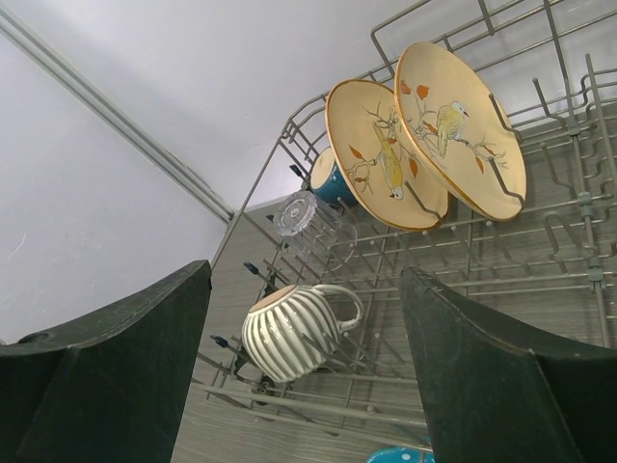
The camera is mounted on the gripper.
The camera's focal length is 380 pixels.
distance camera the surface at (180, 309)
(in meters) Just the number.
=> 0.118
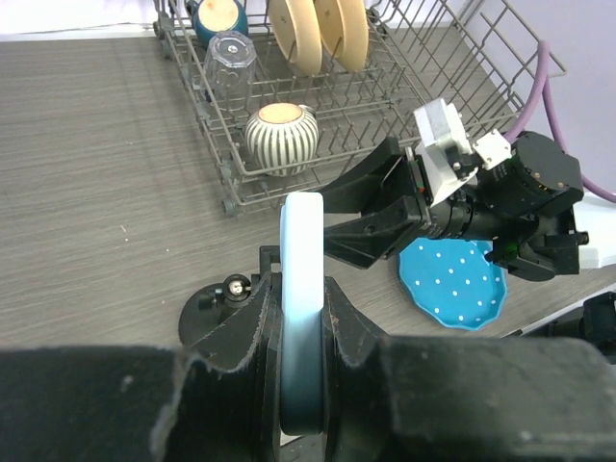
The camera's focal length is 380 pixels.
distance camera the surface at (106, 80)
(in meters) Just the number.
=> 0.608
